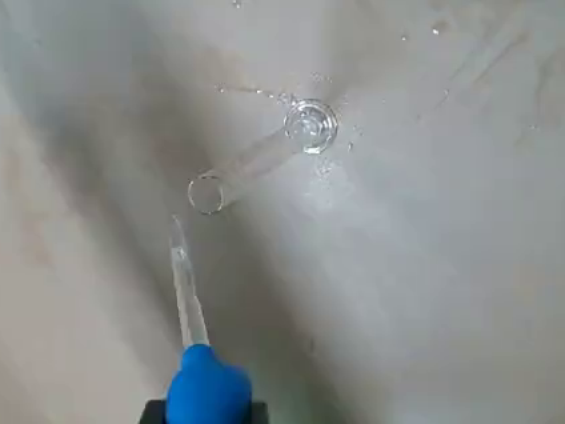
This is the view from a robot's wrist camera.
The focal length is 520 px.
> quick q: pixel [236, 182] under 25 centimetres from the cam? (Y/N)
N
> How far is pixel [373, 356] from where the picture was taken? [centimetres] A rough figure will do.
roughly 67 centimetres
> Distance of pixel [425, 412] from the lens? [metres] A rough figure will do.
roughly 0.67 metres
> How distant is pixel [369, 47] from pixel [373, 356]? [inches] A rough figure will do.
roughly 15 inches
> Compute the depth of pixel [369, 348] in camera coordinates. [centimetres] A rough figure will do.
roughly 66 centimetres
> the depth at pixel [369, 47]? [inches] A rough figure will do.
roughly 21 inches
